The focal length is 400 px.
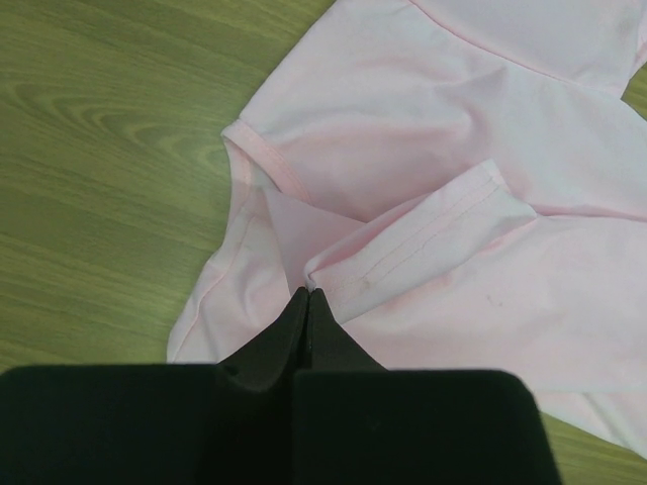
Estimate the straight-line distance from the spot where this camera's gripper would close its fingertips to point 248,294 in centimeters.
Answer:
11.6

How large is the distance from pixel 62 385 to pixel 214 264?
0.229 meters

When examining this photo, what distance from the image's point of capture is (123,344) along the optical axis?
0.259 meters

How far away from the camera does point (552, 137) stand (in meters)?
0.265

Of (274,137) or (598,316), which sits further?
(598,316)

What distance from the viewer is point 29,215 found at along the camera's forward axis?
24.4 cm

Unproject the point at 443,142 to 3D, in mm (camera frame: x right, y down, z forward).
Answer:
(77, -69, 259)

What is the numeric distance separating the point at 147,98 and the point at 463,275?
232 mm

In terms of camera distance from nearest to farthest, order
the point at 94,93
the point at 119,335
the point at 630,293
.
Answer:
1. the point at 94,93
2. the point at 119,335
3. the point at 630,293

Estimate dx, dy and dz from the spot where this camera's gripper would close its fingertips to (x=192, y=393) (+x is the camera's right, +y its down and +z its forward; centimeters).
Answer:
(-0.5, -0.7, -11.7)

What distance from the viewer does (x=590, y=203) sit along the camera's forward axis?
0.273m

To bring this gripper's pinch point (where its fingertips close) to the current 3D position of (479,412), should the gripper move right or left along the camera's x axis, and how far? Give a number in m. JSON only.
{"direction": "right", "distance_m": 0.018}

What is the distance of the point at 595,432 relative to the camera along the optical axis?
0.298 metres

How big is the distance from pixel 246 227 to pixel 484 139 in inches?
6.59

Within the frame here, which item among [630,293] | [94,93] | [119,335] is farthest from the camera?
[630,293]

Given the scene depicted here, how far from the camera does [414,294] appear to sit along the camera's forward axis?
26.2 centimetres

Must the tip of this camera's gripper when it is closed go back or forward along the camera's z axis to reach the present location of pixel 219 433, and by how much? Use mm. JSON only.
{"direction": "back", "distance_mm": 110}

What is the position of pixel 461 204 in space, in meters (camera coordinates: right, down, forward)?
(0.083, -0.026, 0.241)

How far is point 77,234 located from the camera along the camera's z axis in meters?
0.248

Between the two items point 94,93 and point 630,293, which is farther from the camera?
point 630,293

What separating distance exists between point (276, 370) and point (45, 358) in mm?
256

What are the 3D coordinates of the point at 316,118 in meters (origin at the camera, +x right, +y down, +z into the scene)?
(-0.006, -0.081, 0.250)

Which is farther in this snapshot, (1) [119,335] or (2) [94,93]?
(1) [119,335]

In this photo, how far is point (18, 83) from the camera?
23.4 centimetres

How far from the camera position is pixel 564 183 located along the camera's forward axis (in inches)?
10.62

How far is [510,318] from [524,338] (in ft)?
0.065

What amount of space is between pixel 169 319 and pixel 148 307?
16 millimetres
